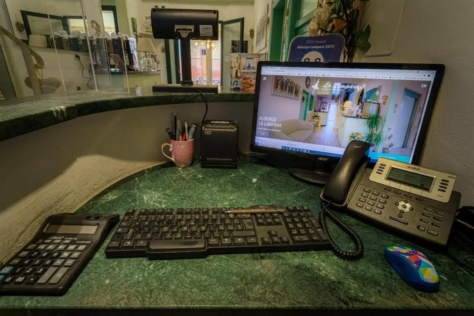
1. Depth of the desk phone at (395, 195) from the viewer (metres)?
0.587
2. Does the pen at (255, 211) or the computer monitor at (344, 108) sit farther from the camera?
computer monitor
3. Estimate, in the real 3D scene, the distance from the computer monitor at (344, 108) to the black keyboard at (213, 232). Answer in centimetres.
47.1
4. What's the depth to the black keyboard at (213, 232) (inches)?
20.9
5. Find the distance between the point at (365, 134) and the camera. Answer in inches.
28.2
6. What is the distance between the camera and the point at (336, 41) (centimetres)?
85.3
